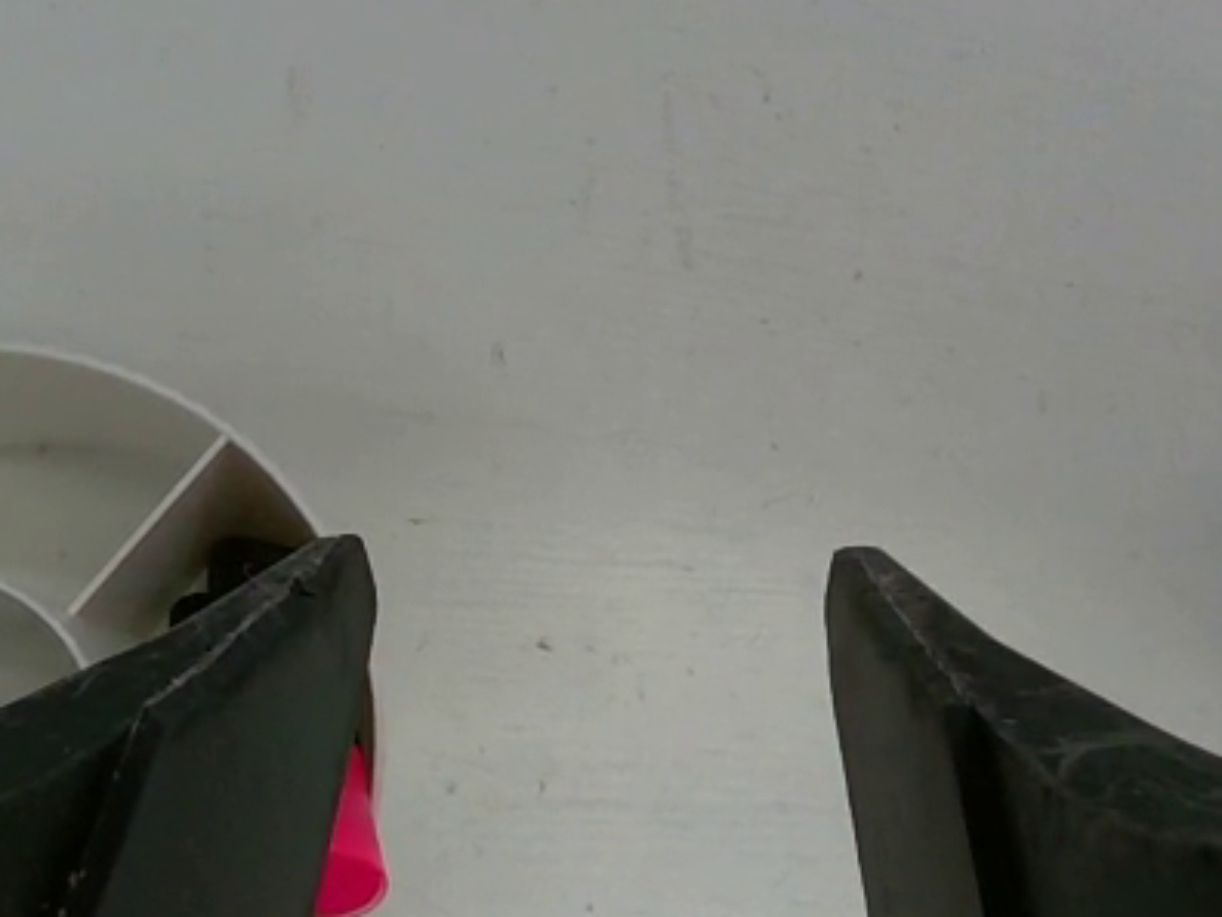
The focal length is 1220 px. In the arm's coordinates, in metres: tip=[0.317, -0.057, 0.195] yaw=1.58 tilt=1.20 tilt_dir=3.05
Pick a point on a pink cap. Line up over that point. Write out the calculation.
Pink cap: pixel (356, 869)
Spot straight below the gripper: (454, 694)
Error right in the picture: about -0.025 m
Error up in the picture: about -0.037 m
Picture right, in the arm's axes = (cos(yaw), sin(yaw)) = (cos(1.58), sin(1.58)) = (-0.009, 1.000)
Picture up, in the arm's axes = (-sin(yaw), cos(yaw)) = (-1.000, -0.009)
Move = error right * picture right + error up * picture up = -0.025 * (-0.009, 1.000) + (-0.037) * (-1.000, -0.009) = (0.037, -0.025) m
Goal = tip + move = (0.317, -0.057) + (0.037, -0.025) = (0.354, -0.082) m
Distance to move = sqrt(0.037^2 + (-0.025)^2) = 0.045 m
Already lined up (within 0.02 m)? 0.045 >= 0.02, so no
